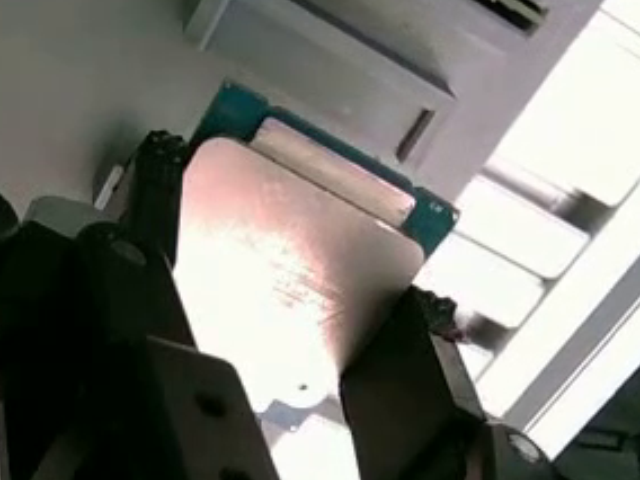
The surface at [152, 210] is at a depth of 12.5 cm.
In camera coordinates, the surface at [334, 445] has a depth of 25.6 cm.
Along the camera's viewing axis, the surface at [285, 368] is 15.5 cm out.
Comparing the surface at [600, 262] with the surface at [291, 68], the object at greater depth is the surface at [600, 262].
